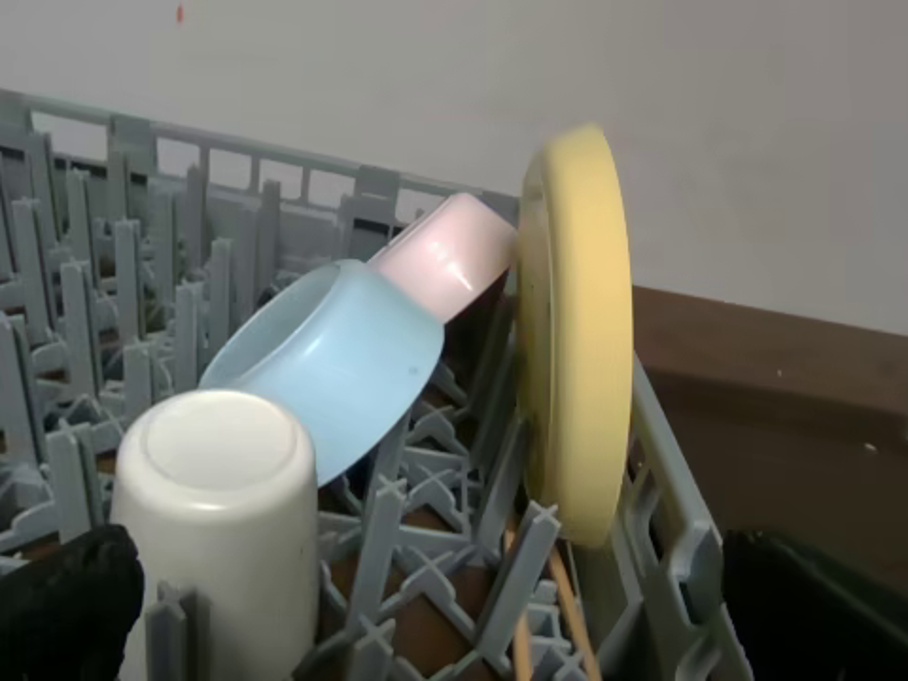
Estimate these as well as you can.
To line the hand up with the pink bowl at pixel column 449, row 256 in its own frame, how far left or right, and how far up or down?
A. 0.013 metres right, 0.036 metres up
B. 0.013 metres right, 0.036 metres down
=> B
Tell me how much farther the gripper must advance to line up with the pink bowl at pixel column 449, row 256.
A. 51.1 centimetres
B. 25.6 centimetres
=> B
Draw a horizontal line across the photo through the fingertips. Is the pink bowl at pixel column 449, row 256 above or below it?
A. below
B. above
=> B
